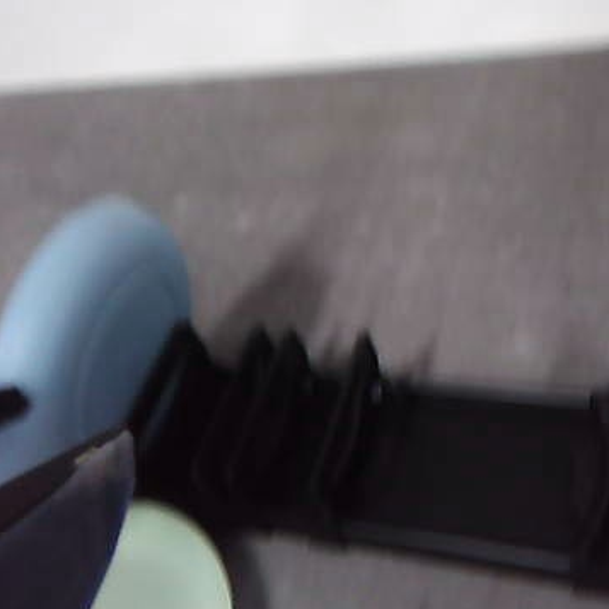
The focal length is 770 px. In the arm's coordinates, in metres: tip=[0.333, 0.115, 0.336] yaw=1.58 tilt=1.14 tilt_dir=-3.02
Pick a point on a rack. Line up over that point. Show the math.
Rack: pixel (481, 480)
Going straight down, the gripper lands: below the picture
Error right in the picture: about -0.013 m
Error up in the picture: about 0.167 m
Picture right, in the arm's axes = (cos(yaw), sin(yaw)) = (cos(1.58), sin(1.58)) = (-0.009, 1.000)
Picture up, in the arm's axes = (-sin(yaw), cos(yaw)) = (-1.000, -0.009)
Move = error right * picture right + error up * picture up = -0.013 * (-0.009, 1.000) + 0.167 * (-1.000, -0.009) = (-0.167, -0.015) m
Target = tip + move = (0.333, 0.115) + (-0.167, -0.015) = (0.166, 0.100) m
Distance to move = sqrt((-0.167)^2 + (-0.015)^2) = 0.168 m
Already lined up (within 0.02 m)? 0.168 >= 0.02, so no
